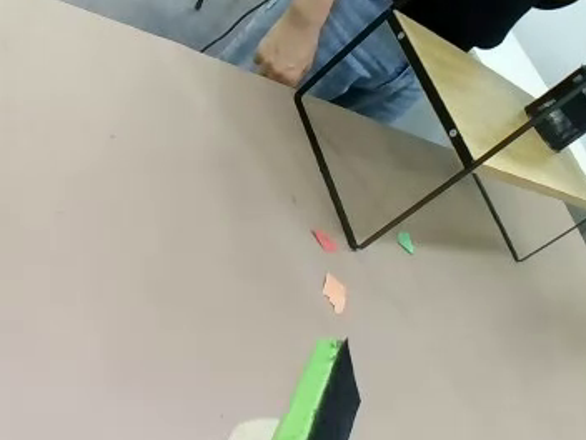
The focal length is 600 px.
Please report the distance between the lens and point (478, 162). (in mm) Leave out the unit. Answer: 520
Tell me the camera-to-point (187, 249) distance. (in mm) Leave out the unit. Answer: 466
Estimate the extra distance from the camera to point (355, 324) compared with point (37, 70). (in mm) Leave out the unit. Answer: 100
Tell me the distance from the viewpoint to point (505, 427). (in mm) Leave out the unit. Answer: 622
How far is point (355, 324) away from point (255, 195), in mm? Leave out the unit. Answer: 150
